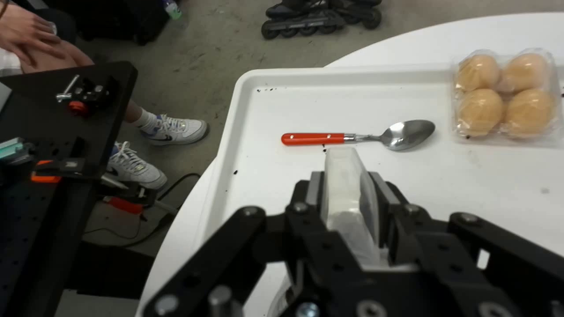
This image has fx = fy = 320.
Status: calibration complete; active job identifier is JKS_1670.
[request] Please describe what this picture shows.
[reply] A black gripper holds a whitish object above a white tray bearing a spoon and a clear package of tan items, while a person's legs and white shoes are visible beside a black surface at the left.
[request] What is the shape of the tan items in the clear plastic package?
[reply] The tan items are rounded.
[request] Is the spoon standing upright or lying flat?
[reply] Lying flat
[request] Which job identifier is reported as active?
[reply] The active job identifier is JKS_1670.
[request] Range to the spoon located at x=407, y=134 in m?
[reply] 0.396 m, roughly.
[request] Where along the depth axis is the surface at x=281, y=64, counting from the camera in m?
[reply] Maybe 1.535 m.
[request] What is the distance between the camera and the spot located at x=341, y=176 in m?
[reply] I'd estimate 0.164 m.
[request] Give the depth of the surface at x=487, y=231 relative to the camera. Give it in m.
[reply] 0.117 m or so.
